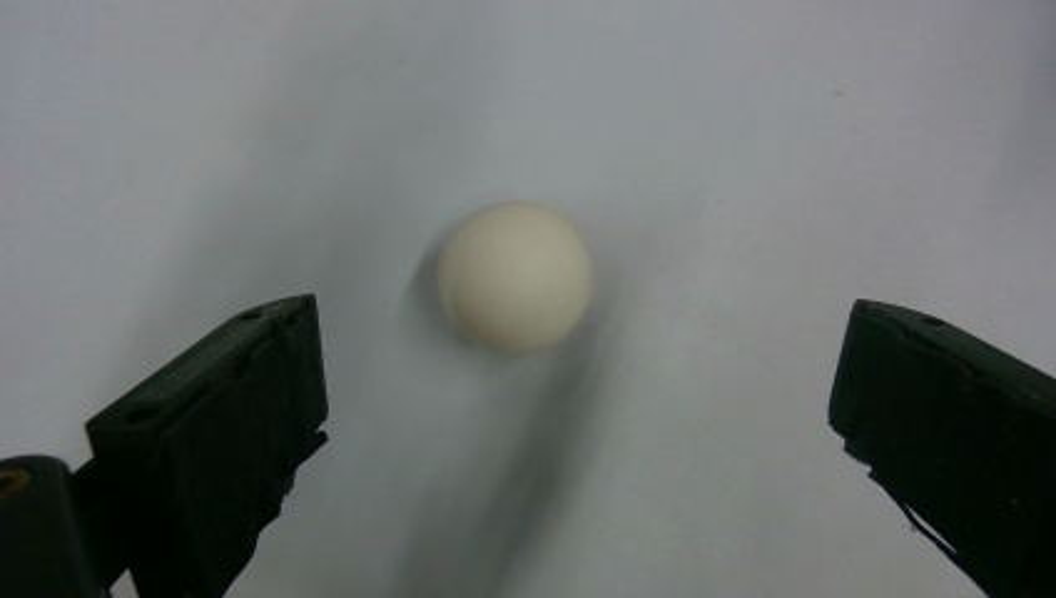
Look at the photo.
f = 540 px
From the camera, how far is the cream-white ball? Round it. 12 cm.
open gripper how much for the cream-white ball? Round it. 4 cm.
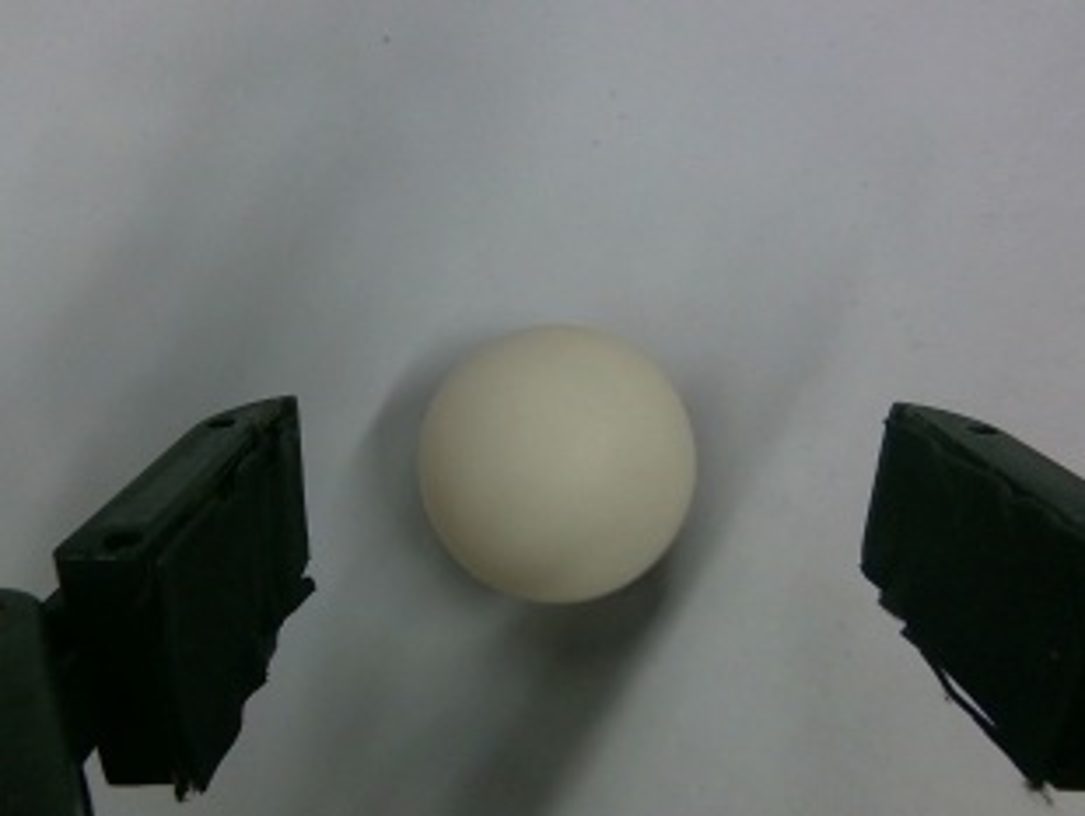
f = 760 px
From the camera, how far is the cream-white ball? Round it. 9 cm.
